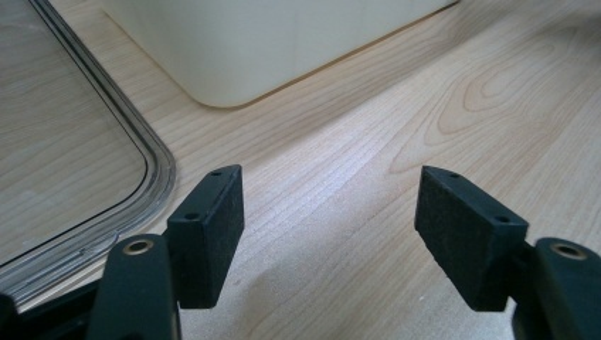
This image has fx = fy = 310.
the spot at pixel (227, 131) depth estimate (inches)	6.6
depth to the spot at pixel (482, 162) (inches)	6.3
camera range to the spot at pixel (399, 115) (inches)	7.1
the spot at pixel (36, 186) camera depth (inches)	5.4
farther one between the spot at pixel (141, 19) and the spot at pixel (421, 31)	spot at pixel (421, 31)
the spot at pixel (598, 160) distance to camera (inches)	6.5
